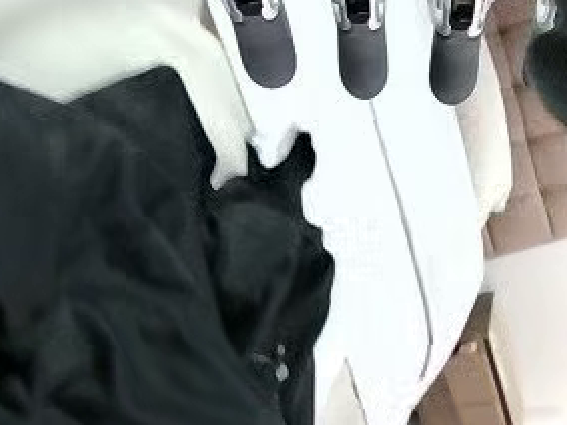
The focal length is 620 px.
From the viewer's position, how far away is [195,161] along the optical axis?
458 mm

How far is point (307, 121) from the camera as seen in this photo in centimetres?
69.7

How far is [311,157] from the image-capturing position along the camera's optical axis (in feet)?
1.923

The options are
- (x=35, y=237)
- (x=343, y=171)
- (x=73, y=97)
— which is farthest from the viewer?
(x=343, y=171)

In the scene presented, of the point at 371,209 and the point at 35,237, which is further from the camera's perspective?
the point at 371,209

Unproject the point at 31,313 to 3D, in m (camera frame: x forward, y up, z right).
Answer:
(0.311, -0.046, -0.112)

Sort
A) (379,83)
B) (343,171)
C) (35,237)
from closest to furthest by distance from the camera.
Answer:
1. (379,83)
2. (35,237)
3. (343,171)

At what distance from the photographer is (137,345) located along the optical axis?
1.176 ft

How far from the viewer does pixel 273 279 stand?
45.0cm

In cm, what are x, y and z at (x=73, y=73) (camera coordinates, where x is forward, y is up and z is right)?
(41.4, 8.5, -12.5)

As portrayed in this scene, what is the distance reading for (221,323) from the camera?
1.381ft

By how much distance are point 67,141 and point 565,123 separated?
1.064ft

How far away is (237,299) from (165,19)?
0.760 ft

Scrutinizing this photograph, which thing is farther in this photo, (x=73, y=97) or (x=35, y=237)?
(x=73, y=97)

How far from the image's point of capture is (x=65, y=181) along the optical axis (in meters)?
0.342

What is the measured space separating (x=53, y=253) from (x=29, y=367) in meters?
0.054

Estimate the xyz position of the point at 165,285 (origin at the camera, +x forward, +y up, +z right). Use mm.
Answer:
(387, -43, -67)

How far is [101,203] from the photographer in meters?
0.365

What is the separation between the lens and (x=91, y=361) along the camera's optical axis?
1.101 feet

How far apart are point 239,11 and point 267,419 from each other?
0.305 m

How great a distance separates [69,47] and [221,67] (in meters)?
0.177

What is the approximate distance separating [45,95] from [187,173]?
9.6cm
